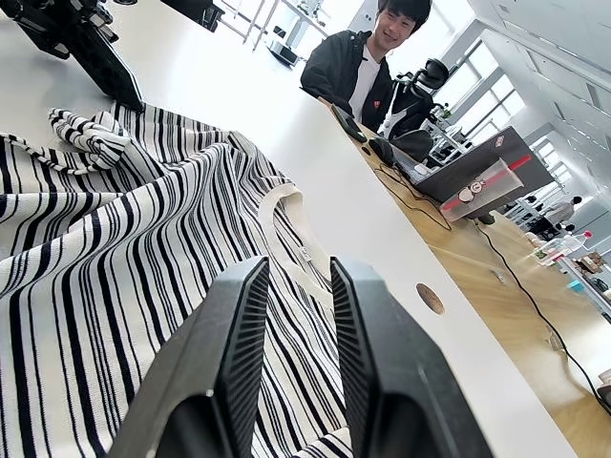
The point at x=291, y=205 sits 33 cm from the camera.
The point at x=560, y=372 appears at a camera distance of 45 cm.
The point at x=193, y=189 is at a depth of 22 cm.
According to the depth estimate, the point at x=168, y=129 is 29 cm from the camera.
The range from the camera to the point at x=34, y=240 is 15 cm.
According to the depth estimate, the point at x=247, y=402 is 7 cm from the camera.
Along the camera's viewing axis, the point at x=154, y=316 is 16 cm out.
